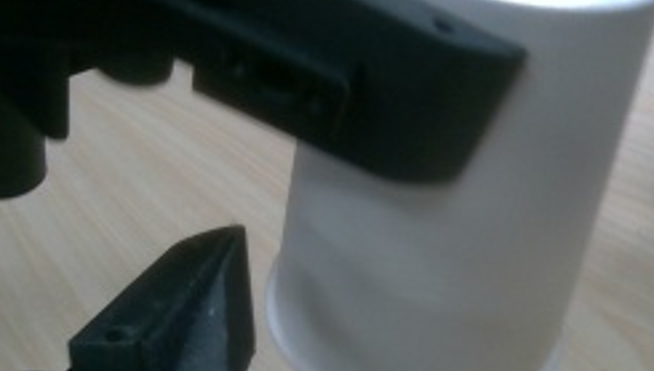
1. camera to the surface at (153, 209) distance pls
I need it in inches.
12.5 inches
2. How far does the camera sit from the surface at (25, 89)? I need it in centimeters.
11.9 centimeters
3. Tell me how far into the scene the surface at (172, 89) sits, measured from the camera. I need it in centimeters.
44.1 centimeters
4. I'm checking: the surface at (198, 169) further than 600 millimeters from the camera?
No
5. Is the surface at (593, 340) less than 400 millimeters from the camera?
Yes
